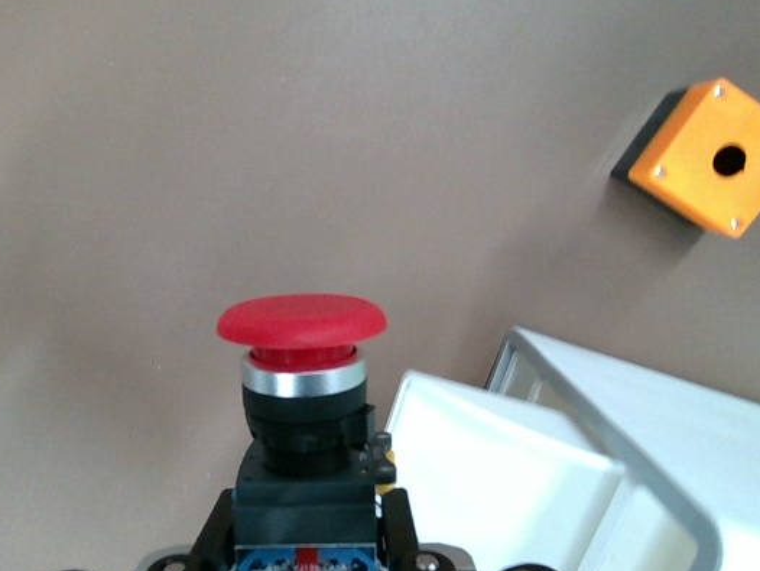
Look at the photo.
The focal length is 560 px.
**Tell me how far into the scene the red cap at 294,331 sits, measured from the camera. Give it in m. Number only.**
0.122

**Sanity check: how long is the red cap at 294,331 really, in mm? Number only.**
38

